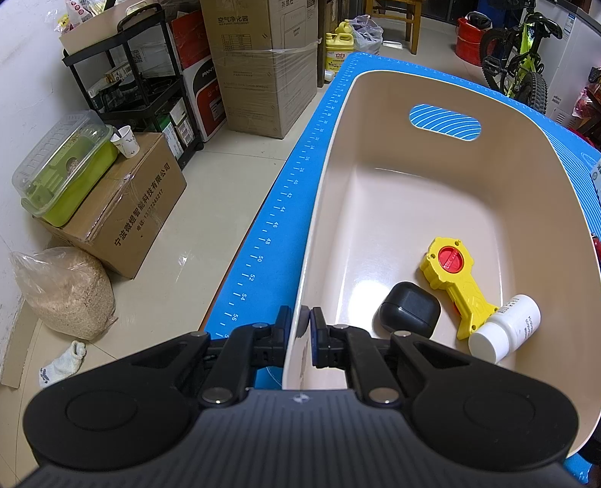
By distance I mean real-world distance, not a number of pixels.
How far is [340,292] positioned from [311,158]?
152mm

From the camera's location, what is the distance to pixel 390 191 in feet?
0.942

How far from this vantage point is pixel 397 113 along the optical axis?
0.813 ft

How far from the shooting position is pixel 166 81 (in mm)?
737

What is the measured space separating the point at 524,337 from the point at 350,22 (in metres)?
1.758

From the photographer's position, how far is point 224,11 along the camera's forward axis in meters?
0.595

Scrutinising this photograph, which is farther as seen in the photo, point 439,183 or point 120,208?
point 120,208

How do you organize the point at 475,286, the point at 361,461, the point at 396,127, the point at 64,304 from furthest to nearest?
the point at 64,304, the point at 396,127, the point at 475,286, the point at 361,461

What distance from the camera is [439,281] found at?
210 millimetres

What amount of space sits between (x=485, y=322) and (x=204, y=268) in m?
0.697

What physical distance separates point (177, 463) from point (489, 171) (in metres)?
0.340

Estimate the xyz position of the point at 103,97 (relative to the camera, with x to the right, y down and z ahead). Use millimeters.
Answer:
(-642, -476, 667)

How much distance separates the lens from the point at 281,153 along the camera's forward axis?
3.163ft

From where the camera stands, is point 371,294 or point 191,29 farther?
point 191,29

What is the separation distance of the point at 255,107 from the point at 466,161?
829mm

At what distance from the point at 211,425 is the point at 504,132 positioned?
31.8cm

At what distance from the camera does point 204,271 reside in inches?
29.09

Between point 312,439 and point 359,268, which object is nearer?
point 312,439

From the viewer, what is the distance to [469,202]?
277mm

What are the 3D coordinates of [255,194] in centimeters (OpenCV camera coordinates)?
(-14.1, -15.5, 87.3)

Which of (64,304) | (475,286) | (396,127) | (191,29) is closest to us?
(475,286)

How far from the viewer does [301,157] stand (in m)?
0.302

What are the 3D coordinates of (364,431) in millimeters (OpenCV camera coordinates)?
(13, 38, 47)
